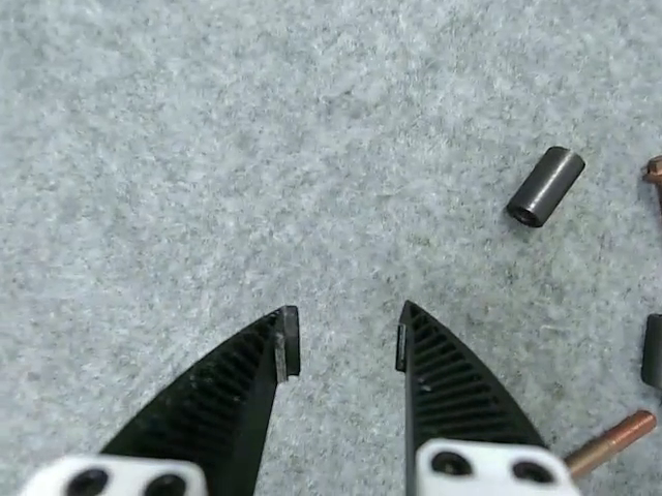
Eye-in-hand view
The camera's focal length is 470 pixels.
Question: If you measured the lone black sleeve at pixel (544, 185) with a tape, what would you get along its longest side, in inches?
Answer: approx. 1.3 inches

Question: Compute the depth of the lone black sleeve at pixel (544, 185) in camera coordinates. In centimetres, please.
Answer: approx. 18.8 centimetres

